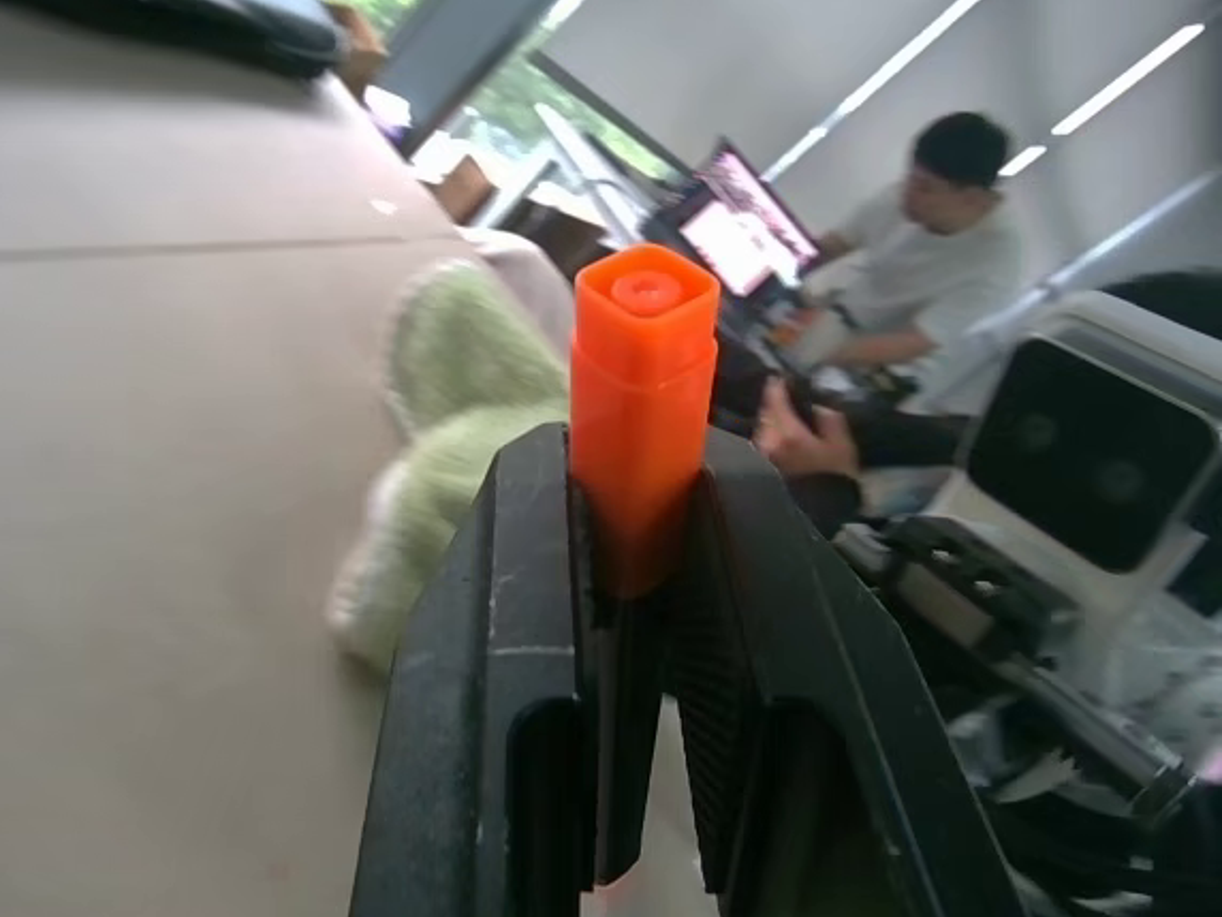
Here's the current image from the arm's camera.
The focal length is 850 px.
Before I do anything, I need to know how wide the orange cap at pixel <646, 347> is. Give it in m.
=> Looks like 0.012 m.
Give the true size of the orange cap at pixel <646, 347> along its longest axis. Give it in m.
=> Roughly 0.033 m at its longest.
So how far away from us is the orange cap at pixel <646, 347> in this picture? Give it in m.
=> Close to 0.070 m.
